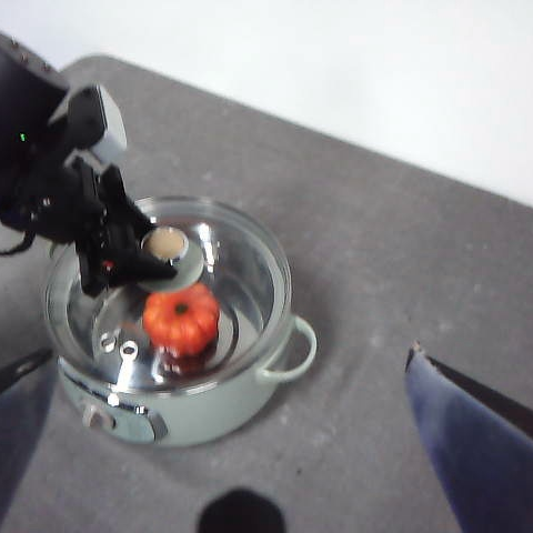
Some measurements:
> Tell me the end-effector-frame translation to the pot seen at (137, 393). (in meters) Digits only. Count right and up and forward as positive.
(-0.080, -0.180, 0.237)
> Does aligning the hand with the orange pumpkin seen at (181, 319) involve moving right?
No
> How far ahead of your fingertips is the orange pumpkin seen at (181, 319), counting only the way the gripper faces? (in meters) Digits only.
0.339
